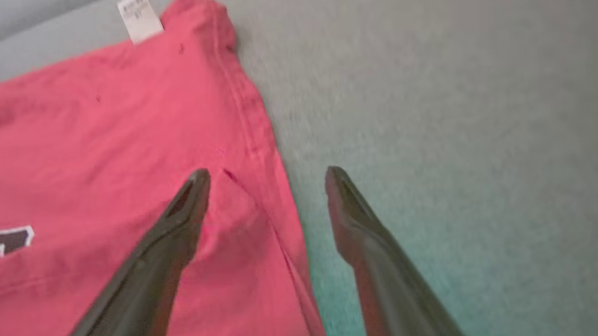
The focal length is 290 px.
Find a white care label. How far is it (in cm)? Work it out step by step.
Location: (143, 24)
Opposite edges: (124, 22), (152, 8)
Apparent span = sqrt((152 - 124)^2 + (22 - 8)^2) = 31 px
Physical span: about 2.4 cm
Depth = focal length * physical span / apparent span = 290 * 2.4 / 31 = 22.5 cm
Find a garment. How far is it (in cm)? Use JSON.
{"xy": [82, 138], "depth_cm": 19.4}
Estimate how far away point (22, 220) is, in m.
0.170
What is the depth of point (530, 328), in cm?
10.5
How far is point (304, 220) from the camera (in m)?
0.142
